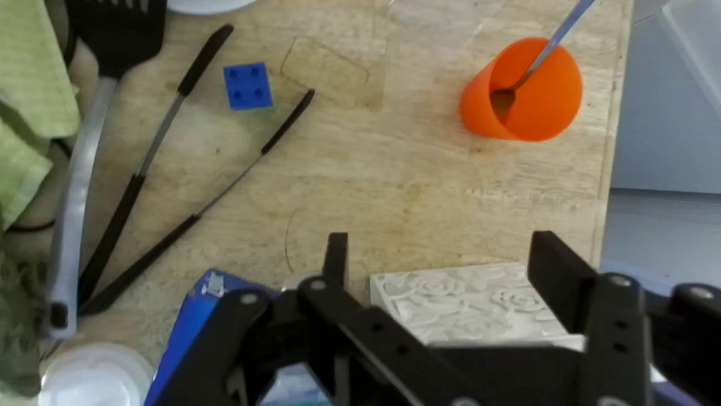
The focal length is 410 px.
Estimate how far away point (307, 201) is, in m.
0.37
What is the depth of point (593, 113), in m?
0.40
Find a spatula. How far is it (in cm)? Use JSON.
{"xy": [84, 169], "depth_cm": 32.0}
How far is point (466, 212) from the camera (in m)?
0.39
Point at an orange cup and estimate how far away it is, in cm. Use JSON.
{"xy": [549, 107], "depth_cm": 33.6}
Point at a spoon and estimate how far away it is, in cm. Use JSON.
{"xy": [555, 43], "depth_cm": 29.5}
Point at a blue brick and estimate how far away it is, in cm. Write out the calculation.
Location: (248, 85)
Edges: (245, 64), (250, 108)
Size in the image = √((250 - 245)² + (108 - 64)²) = 44 px
True size ≈ 3.3 cm
Depth = focal length · true size / size in the image = 410 · 3.3 / 44 = 30.8 cm
